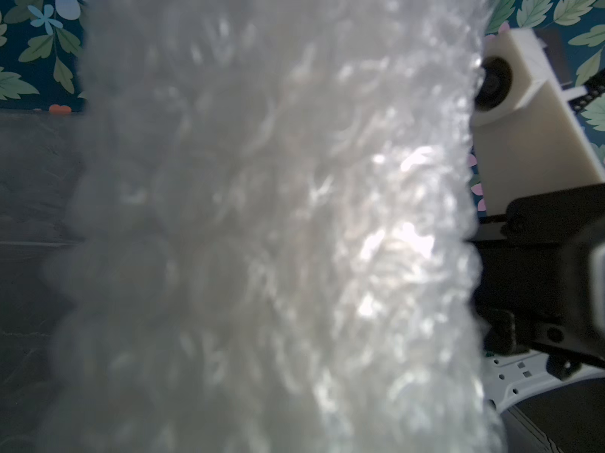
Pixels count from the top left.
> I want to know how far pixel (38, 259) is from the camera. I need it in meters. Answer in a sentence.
Pixel (38, 259) appears at a camera distance of 0.301 m.
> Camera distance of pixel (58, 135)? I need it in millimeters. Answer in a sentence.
Measured from the camera, pixel (58, 135) is 425 mm away.
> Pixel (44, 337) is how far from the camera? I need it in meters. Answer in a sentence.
The camera is separated from pixel (44, 337) by 0.261 m.
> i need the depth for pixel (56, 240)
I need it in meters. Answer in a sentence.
The estimated depth of pixel (56, 240) from the camera is 0.325 m.
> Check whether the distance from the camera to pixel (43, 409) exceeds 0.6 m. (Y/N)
N.
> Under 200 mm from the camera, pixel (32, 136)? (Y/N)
N.
